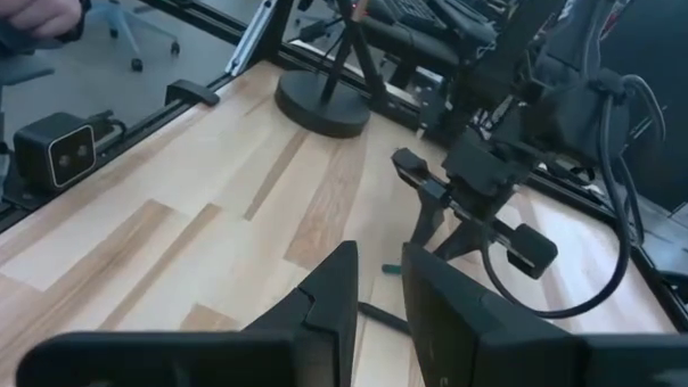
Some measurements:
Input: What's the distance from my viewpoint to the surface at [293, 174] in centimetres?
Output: 44.3 centimetres
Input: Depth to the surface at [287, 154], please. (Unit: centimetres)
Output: 46.9 centimetres
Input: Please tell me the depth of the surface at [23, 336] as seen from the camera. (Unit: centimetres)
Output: 22.0 centimetres
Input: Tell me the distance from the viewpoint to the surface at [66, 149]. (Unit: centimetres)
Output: 28.4 centimetres
